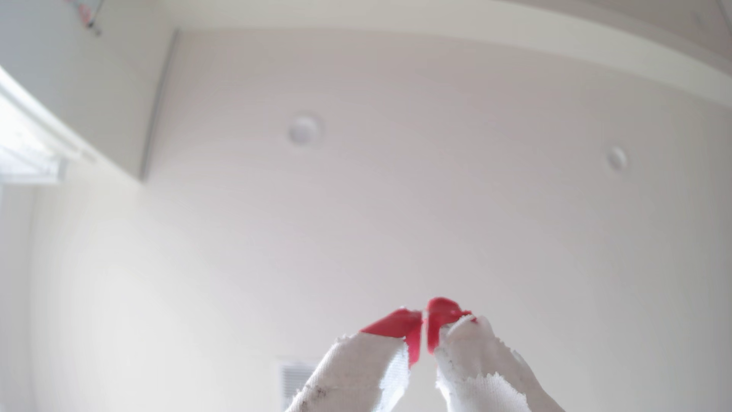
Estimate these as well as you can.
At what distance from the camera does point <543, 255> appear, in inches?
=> 34.2 in
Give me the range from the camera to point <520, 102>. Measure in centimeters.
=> 92.5 cm
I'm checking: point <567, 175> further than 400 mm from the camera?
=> yes
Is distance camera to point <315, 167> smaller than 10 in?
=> no
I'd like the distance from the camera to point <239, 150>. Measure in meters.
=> 0.858 m
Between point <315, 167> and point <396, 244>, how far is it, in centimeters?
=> 20.5 cm
